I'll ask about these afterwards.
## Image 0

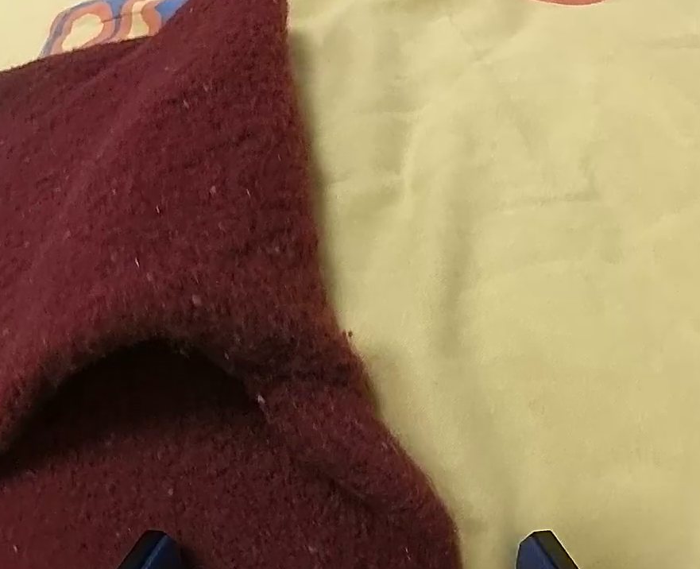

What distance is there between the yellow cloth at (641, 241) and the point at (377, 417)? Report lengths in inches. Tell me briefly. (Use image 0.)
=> Approximately 4.0 inches.
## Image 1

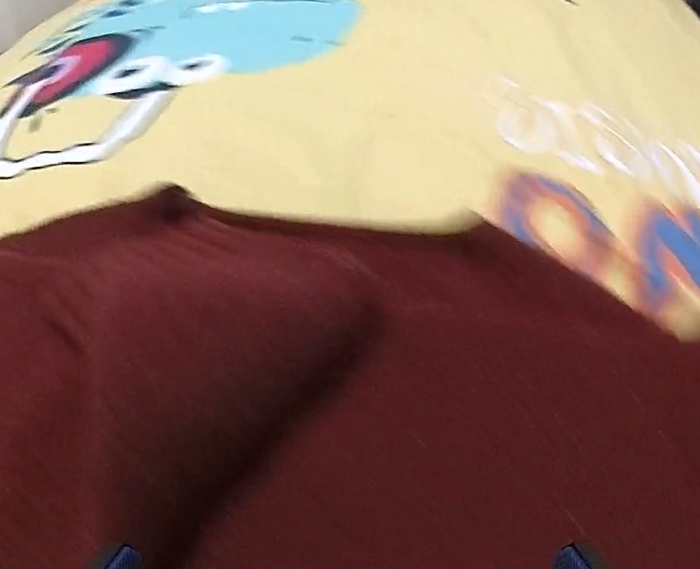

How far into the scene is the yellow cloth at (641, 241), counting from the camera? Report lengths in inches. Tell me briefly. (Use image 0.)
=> Around 5.4 inches.
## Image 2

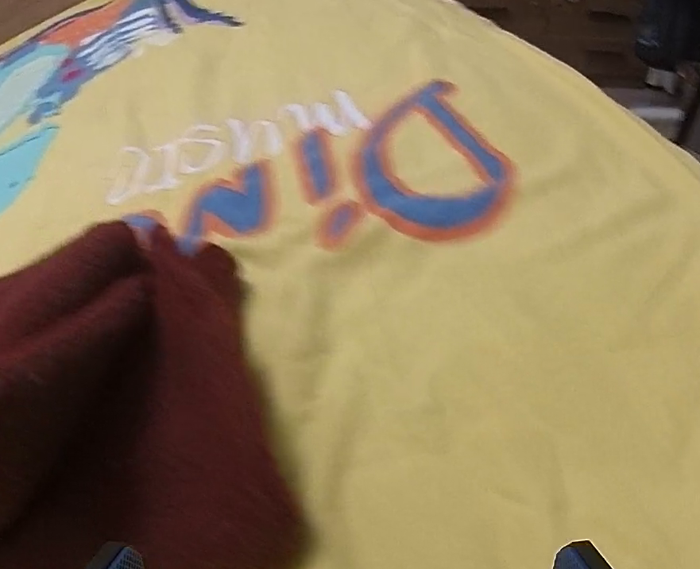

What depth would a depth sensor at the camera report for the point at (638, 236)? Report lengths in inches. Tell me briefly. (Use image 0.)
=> 5.5 inches or so.
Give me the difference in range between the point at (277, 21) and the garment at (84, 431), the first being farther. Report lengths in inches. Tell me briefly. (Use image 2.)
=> Looks like 23.0 inches.
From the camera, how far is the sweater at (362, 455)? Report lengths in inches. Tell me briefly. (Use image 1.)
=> About 7.4 inches.
